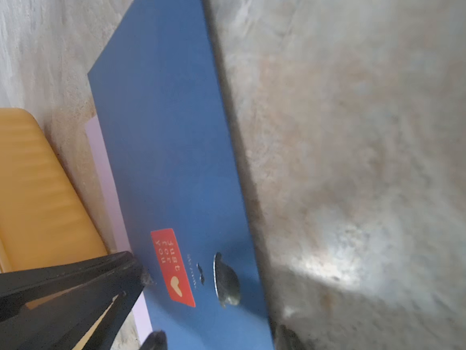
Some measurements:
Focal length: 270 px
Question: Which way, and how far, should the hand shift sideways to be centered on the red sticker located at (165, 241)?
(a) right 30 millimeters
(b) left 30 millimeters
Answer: b

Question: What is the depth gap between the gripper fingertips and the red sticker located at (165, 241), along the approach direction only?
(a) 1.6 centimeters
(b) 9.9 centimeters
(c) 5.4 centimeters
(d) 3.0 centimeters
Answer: c

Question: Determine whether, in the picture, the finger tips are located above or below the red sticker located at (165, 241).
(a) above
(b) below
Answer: b

